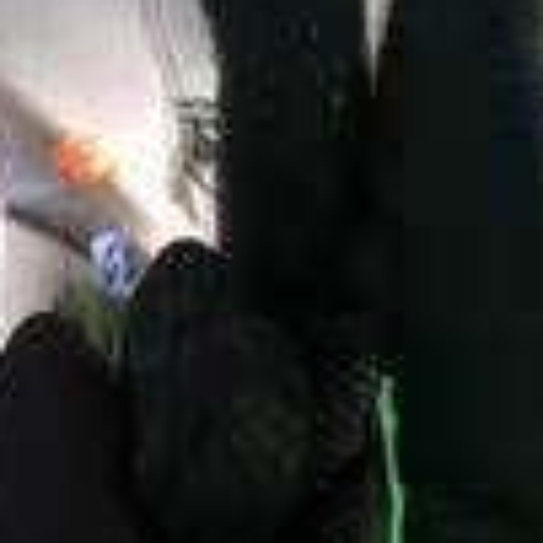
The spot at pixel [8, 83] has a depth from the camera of 13.4 centimeters.
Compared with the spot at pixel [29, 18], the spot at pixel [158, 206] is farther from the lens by 7.3 centimeters.
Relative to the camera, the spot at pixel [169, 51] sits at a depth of 13.1 centimeters.
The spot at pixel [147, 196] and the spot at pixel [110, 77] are 4.9 centimeters apart.
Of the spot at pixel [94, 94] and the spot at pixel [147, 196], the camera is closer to the spot at pixel [94, 94].
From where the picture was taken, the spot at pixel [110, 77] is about 13.7 centimeters away.
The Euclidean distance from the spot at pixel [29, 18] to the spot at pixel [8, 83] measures 2.0 centimeters.
